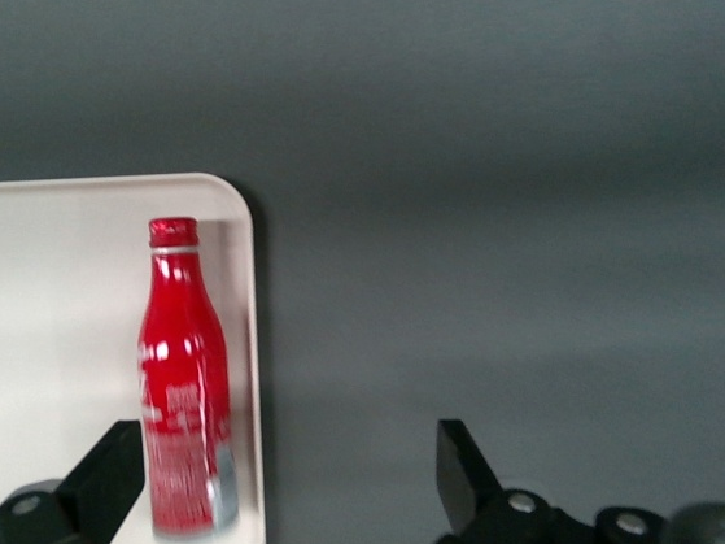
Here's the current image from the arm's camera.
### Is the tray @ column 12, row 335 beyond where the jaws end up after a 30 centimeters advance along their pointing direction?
no

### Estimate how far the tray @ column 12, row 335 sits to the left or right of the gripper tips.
left by 19.9 centimeters

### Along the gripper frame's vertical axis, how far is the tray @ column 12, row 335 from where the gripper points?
down by 2.4 centimeters

